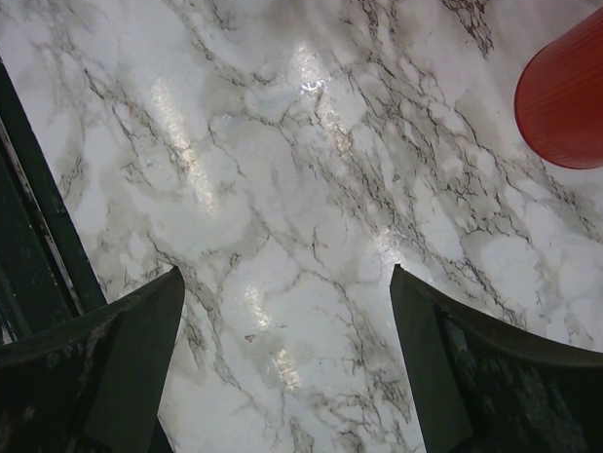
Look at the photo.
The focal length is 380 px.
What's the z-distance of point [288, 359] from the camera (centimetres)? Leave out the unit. 33.0
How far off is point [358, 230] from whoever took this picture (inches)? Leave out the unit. 12.6
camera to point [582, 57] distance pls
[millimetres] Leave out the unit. 226
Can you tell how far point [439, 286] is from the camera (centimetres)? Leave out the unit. 31.7
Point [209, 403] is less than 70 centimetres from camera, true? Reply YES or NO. YES
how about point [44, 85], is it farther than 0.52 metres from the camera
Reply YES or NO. NO
